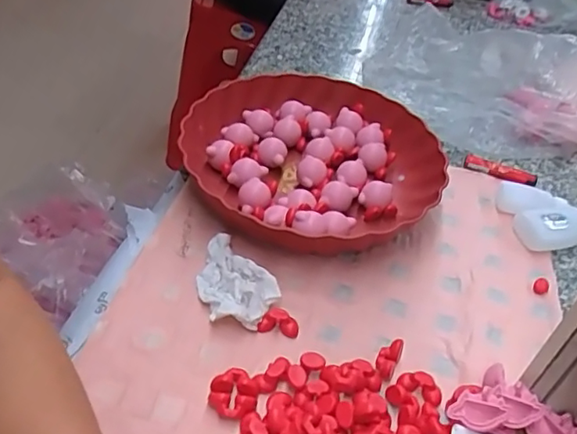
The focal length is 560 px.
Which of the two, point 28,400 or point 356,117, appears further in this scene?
point 356,117

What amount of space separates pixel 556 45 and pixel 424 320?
1.264 ft

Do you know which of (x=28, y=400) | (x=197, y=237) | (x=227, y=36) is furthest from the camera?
(x=227, y=36)

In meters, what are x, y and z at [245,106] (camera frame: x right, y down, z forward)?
(-0.046, -0.115, 0.589)

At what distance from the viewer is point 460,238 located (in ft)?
1.706

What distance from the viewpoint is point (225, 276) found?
0.439 metres

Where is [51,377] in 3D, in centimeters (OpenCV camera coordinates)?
(-13.6, 9.2, 32.2)

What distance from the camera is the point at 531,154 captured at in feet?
2.072

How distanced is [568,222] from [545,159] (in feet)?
0.428

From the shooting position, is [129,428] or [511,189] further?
[511,189]

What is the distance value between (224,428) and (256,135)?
1.000 ft

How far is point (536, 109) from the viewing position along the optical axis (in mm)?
636

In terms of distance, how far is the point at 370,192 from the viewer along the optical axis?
20.28 inches

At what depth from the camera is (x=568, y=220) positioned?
522mm

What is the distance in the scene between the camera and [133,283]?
442mm

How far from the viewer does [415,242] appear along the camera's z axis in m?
0.514

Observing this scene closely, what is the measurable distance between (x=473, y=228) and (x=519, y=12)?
54.4cm

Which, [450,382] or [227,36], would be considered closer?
[450,382]

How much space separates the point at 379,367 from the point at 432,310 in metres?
0.078

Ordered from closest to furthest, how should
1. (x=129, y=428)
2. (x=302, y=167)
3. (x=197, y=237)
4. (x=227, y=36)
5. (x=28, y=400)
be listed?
1. (x=28, y=400)
2. (x=129, y=428)
3. (x=197, y=237)
4. (x=302, y=167)
5. (x=227, y=36)

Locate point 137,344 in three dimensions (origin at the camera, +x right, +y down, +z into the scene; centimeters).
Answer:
(-10.7, 9.0, 39.9)

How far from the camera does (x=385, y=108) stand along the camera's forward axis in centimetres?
59.6

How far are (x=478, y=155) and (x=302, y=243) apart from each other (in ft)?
0.901
